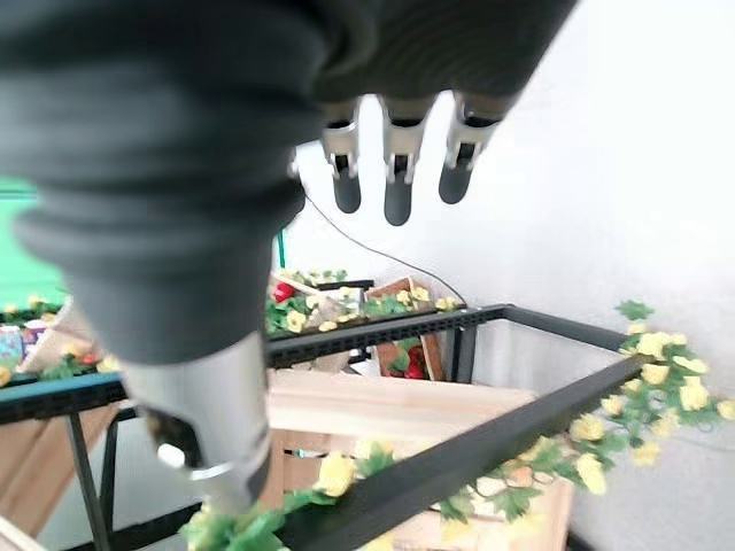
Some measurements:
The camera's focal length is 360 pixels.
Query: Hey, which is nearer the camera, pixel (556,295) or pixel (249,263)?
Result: pixel (249,263)
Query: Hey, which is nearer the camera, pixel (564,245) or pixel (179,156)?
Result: pixel (179,156)
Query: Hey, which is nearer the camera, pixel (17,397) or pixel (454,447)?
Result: pixel (454,447)
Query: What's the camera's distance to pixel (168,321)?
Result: 2.5 in
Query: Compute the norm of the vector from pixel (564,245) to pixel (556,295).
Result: 4.5 in
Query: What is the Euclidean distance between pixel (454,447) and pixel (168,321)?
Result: 13.6 in
